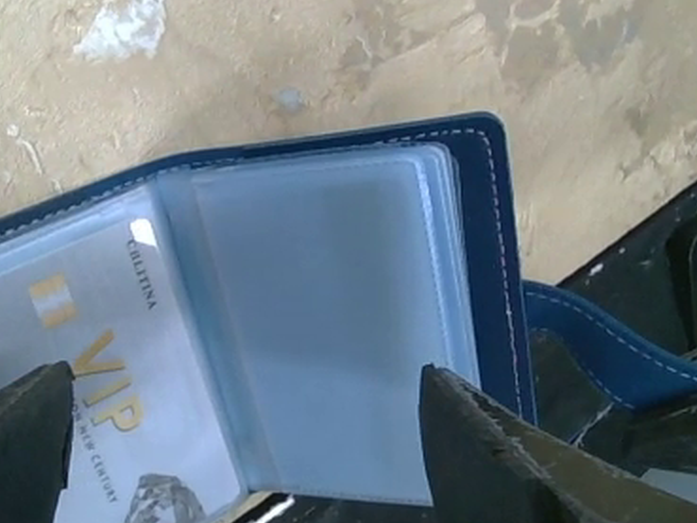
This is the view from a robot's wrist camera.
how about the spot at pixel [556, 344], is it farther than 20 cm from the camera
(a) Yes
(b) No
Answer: (a) Yes
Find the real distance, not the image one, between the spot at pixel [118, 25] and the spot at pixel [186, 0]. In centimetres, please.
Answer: 1.8 cm
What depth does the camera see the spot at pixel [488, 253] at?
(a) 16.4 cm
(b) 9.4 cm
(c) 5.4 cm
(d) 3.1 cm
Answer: (a) 16.4 cm
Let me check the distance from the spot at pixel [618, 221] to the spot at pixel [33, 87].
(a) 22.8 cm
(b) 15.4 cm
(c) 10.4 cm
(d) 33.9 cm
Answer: (a) 22.8 cm
